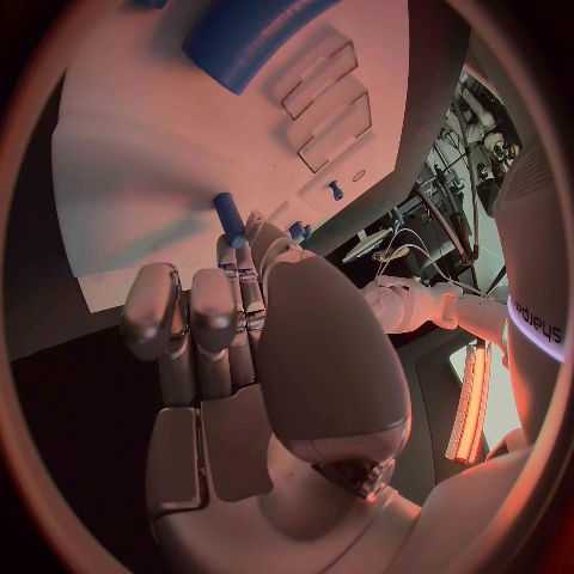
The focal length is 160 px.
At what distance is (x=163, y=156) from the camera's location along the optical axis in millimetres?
73

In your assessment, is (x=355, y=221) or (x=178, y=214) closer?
(x=178, y=214)

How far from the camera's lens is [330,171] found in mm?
168

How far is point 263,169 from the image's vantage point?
0.431 ft

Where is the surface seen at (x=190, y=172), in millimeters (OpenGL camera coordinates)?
(-67, 67, -96)

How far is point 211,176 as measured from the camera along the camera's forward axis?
109 millimetres

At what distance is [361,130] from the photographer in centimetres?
10.5

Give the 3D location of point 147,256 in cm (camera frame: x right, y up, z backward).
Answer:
(-14.4, 2.6, -13.5)

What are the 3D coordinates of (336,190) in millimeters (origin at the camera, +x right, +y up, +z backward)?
(71, 100, -189)

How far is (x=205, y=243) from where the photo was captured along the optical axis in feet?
0.594

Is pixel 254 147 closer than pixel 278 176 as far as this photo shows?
Yes

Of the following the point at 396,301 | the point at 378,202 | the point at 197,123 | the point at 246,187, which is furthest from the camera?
the point at 378,202

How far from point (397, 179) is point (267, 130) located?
1.241 ft

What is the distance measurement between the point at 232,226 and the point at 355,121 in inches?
4.85

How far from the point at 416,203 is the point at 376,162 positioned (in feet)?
4.187

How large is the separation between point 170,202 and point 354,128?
0.161m

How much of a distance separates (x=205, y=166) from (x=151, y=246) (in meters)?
0.089

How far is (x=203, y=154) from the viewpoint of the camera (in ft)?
0.296

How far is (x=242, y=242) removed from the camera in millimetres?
124

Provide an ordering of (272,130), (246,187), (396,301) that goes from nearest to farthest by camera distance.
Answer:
(272,130) → (246,187) → (396,301)

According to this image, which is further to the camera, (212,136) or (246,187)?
(246,187)

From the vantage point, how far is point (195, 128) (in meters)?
0.072

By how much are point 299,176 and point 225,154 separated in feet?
0.296
